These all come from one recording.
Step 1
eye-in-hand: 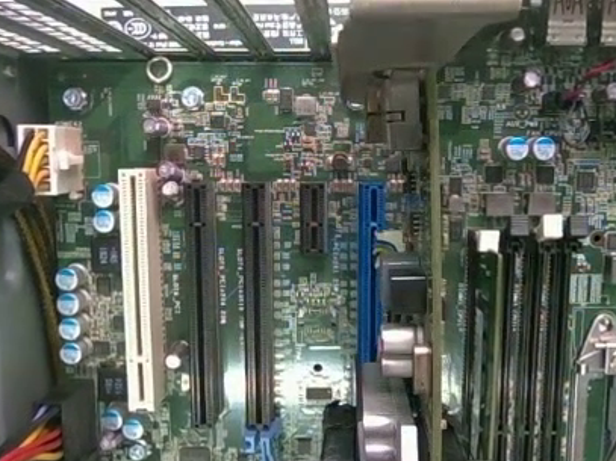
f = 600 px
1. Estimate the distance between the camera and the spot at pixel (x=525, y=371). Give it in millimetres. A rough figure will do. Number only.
215
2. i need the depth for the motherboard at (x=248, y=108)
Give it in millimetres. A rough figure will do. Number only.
214
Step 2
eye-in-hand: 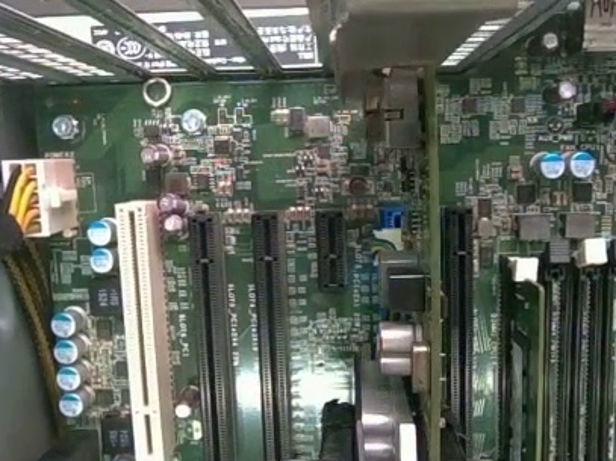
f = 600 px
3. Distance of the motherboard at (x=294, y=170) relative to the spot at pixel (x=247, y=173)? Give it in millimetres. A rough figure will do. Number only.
15
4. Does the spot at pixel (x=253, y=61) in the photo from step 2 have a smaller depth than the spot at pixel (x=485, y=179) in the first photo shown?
yep
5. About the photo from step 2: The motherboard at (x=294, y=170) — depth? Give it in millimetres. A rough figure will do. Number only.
195
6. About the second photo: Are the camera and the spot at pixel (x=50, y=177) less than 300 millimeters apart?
yep
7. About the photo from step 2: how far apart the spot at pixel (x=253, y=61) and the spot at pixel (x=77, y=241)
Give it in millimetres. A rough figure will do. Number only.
85
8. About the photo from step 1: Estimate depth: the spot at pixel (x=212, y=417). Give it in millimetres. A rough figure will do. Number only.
222
